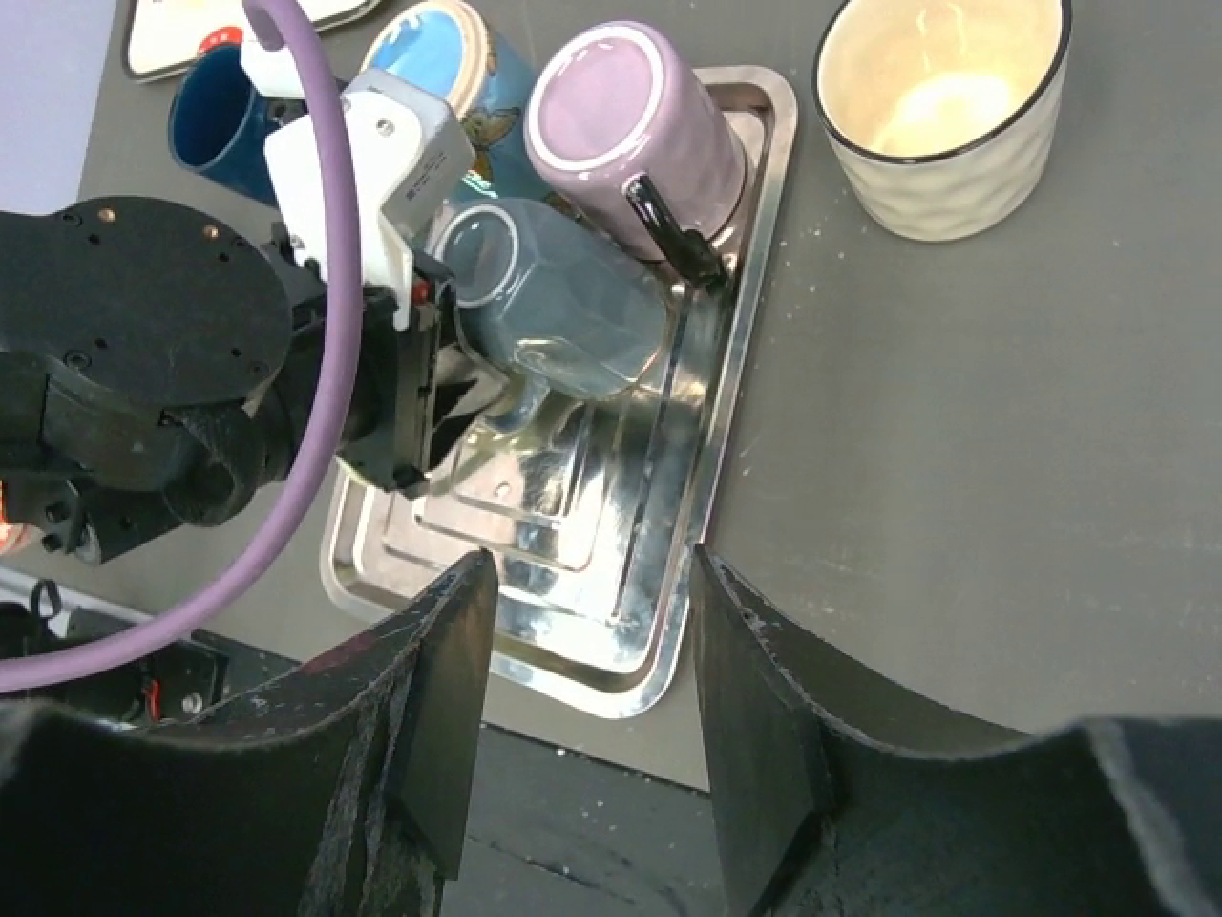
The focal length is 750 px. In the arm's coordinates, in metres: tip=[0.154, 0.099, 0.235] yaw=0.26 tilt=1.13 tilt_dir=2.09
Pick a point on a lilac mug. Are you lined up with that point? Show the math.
Lilac mug: at (631, 127)
Spot straight below the gripper: (828, 593)
Offset right in the image ≈ -0.056 m
Offset up in the image ≈ 0.201 m
Image right, in the arm's axes = (cos(yaw), sin(yaw)) = (cos(0.26), sin(0.26)) = (0.966, 0.257)
Image up, in the arm's axes = (-sin(yaw), cos(yaw)) = (-0.257, 0.966)
Move = offset right · image right + offset up · image up = -0.056 · (0.966, 0.257) + 0.201 · (-0.257, 0.966) = (-0.106, 0.180) m
Goal = tip + move = (0.154, 0.099) + (-0.106, 0.180) = (0.048, 0.279) m
Length of the move = √((-0.106)² + 0.180²) = 0.209 m
Lined up (within 0.02 m)? 0.209 ≥ 0.02, so no
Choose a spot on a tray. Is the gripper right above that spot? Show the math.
Tray: at (573, 572)
Spot straight below the gripper: (828, 593)
Offset right in the image ≈ -0.137 m
Offset up in the image ≈ 0.013 m
Image right, in the arm's axes = (cos(yaw), sin(yaw)) = (cos(0.26), sin(0.26)) = (0.966, 0.257)
Image up, in the arm's axes = (-sin(yaw), cos(yaw)) = (-0.257, 0.966)
Move = offset right · image right + offset up · image up = -0.137 · (0.966, 0.257) + 0.013 · (-0.257, 0.966) = (-0.136, -0.023) m
Goal = tip + move = (0.154, 0.099) + (-0.136, -0.023) = (0.018, 0.076) m
Length of the move = √((-0.136)² + (-0.023)²) = 0.138 m
Lined up (within 0.02 m)? 0.138 ≥ 0.02, so no
